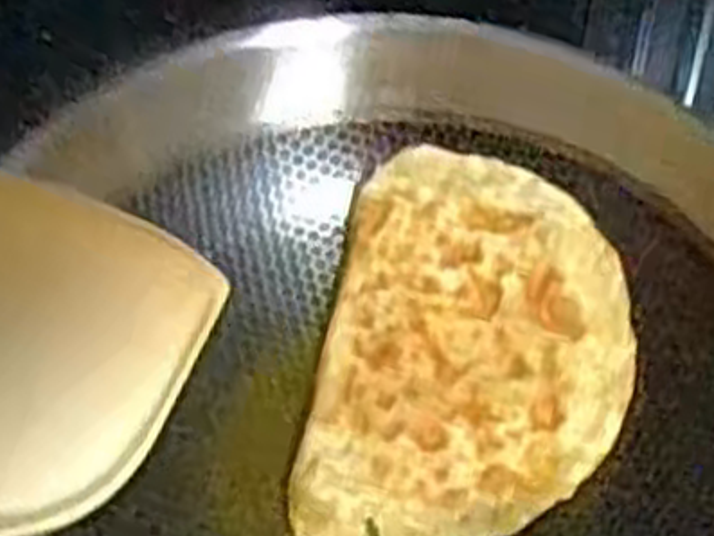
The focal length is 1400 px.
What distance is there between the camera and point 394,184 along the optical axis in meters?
0.60

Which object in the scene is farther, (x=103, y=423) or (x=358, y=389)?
(x=358, y=389)

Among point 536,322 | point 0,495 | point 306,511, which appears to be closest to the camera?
point 0,495

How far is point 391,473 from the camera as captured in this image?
53.1 centimetres

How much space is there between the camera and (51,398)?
0.35m

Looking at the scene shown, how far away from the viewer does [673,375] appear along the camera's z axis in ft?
1.81

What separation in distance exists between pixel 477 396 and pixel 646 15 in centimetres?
20.9

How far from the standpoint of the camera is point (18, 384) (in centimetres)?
35.2

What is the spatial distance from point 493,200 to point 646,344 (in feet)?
0.29

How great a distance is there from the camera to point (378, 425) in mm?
543

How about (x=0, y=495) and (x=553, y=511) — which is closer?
(x=0, y=495)

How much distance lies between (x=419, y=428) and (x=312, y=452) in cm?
4.4

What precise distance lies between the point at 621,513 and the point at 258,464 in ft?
0.46

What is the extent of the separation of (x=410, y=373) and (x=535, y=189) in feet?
0.33

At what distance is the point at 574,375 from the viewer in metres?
0.56

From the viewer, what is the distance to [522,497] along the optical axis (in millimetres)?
530

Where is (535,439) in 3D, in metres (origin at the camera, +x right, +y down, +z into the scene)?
(0.070, 0.068, 0.543)

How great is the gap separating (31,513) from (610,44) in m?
0.39

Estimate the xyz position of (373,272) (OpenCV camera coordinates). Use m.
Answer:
(0.007, 0.002, 0.585)

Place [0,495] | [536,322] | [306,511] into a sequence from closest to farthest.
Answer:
1. [0,495]
2. [306,511]
3. [536,322]

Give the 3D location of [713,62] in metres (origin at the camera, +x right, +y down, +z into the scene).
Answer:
(0.175, -0.101, 0.686)

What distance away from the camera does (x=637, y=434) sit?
0.54 metres

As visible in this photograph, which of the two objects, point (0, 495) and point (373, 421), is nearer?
point (0, 495)
